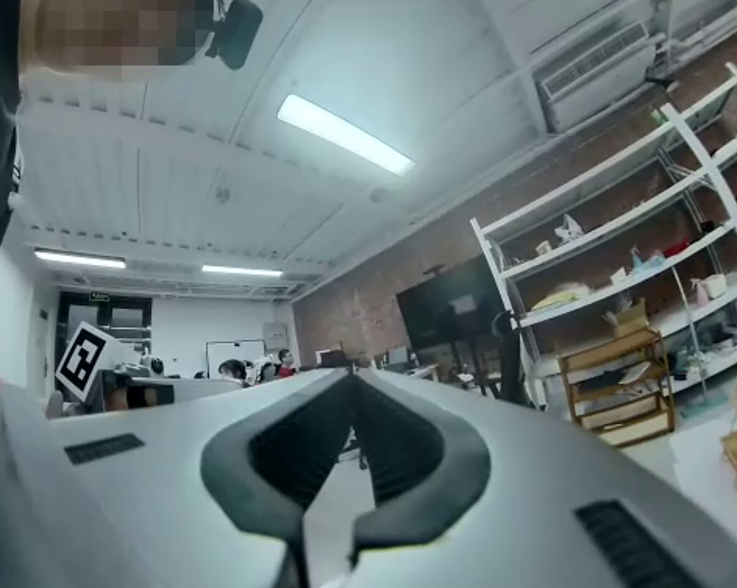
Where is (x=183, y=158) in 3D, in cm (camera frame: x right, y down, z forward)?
(-143.9, -100.4, 132.5)

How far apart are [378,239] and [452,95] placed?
89.75 inches

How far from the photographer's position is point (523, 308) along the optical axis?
2.19 meters

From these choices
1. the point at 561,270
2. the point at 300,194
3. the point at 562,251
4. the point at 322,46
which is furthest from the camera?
the point at 300,194

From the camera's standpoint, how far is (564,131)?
1632 mm

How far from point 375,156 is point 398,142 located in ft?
1.81

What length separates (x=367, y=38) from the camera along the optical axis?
0.96 m

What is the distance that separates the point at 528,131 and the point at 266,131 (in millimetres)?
2702

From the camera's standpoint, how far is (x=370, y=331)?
12.218 feet

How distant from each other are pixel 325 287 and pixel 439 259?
244.4cm

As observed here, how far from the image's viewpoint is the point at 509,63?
1.13m

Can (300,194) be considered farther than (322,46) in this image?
Yes

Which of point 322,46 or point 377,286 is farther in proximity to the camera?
point 377,286

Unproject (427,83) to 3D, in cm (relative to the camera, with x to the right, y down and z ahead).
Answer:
(47.5, -158.8, 135.0)

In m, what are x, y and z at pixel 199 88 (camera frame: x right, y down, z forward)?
(-1.156, -1.355, 0.995)

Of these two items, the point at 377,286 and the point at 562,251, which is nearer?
the point at 562,251

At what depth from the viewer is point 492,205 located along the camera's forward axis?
2403 mm

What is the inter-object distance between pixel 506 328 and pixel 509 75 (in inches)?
72.93

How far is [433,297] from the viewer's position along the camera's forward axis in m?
2.48

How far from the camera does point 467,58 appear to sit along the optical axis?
3.797 ft

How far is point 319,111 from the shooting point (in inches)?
44.20

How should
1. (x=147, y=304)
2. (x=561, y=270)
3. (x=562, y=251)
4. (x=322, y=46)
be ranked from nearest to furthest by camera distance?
(x=322, y=46)
(x=562, y=251)
(x=561, y=270)
(x=147, y=304)

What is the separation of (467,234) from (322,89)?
2165 mm
